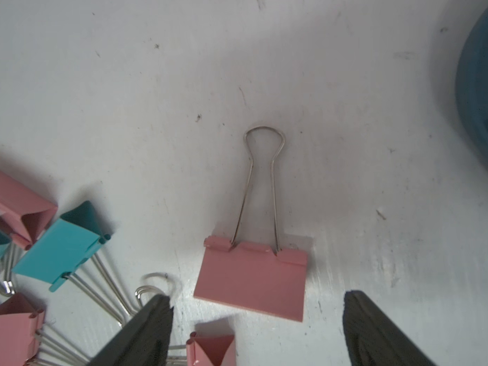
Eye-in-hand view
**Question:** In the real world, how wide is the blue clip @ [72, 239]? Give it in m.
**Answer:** 0.024 m

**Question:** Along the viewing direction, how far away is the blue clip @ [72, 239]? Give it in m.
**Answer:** 0.124 m

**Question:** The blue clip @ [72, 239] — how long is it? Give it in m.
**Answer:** 0.048 m

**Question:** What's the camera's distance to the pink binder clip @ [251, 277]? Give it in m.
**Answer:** 0.106 m

